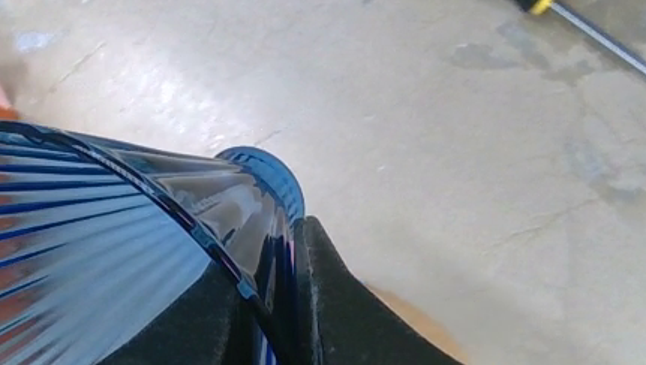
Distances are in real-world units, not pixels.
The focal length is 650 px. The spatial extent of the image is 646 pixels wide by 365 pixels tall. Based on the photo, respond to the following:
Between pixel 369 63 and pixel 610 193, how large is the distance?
14.0 centimetres

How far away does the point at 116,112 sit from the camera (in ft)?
1.177

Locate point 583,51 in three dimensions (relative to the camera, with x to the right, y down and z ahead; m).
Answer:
(0.132, -0.066, 0.344)

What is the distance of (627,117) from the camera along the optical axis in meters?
0.341

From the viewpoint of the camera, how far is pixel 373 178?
1.142 ft

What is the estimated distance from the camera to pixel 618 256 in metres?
0.338

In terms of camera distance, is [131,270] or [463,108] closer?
[131,270]

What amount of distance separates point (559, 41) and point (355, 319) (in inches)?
11.14

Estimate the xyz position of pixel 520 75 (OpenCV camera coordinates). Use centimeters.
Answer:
(10.1, -5.5, 34.6)

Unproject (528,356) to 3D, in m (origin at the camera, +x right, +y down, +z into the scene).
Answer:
(0.105, 0.090, 0.338)

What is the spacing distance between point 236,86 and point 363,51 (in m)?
0.071

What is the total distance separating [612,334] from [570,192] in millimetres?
75

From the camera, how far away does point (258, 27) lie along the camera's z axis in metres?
0.356

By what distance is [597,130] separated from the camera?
342 millimetres

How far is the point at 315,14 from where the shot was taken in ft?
1.161

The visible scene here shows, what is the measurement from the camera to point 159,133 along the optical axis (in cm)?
35.6

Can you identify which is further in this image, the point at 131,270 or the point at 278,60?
the point at 278,60

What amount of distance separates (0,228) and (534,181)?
0.896 ft

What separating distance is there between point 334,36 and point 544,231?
14.9cm

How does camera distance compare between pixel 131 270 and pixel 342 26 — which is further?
pixel 342 26

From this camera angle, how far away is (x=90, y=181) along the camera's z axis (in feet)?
0.456
